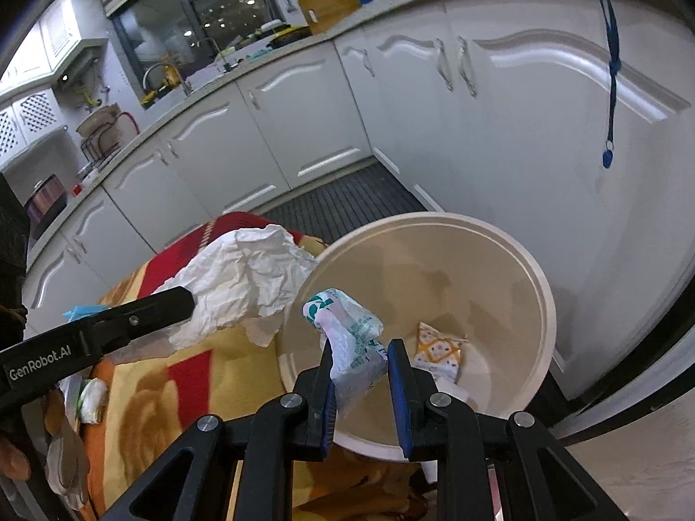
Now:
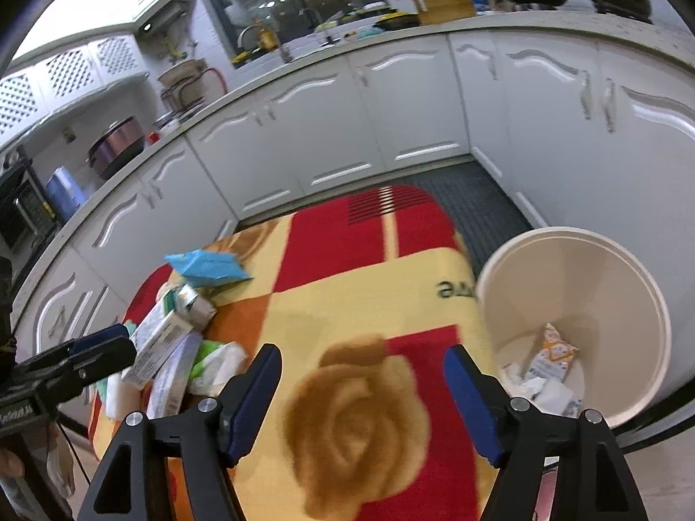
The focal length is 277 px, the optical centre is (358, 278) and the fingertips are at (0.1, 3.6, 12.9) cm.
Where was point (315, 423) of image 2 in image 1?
[132, 438]
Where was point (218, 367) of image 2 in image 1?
[87, 399]
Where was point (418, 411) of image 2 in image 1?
[177, 426]
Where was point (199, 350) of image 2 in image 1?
[80, 387]
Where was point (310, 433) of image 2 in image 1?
[130, 446]
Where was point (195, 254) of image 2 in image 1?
[74, 310]
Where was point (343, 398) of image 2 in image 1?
[144, 417]
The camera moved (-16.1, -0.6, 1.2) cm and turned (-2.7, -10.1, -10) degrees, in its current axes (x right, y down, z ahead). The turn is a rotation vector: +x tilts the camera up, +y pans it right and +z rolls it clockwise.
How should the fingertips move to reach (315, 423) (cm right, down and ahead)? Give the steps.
Match in image 1: (132, 438)
Lens distortion: too large to triangulate
Depth by eye ≈ 18.0 cm
Right of the camera ≈ -3.1 cm
Down from the camera ≈ 10.5 cm
From the fingertips = (right, down, depth) − fingertips = (-3.1, 10.5, 18.0) − (0.1, 3.6, 12.9) = (-3.2, 6.9, 5.1) cm
Between the fingers? no
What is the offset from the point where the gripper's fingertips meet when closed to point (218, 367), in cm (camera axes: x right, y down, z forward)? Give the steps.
Match in image 1: (87, 399)
Lens distortion: too large to triangulate
Depth by eye ≈ 21.8 cm
Right of the camera ≈ -12.7 cm
Down from the camera ≈ 8.0 cm
From the fingertips = (right, down, depth) − fingertips = (-12.7, 8.0, 21.8) − (0.1, 3.6, 12.9) = (-12.8, 4.4, 8.9) cm
Between the fingers? no
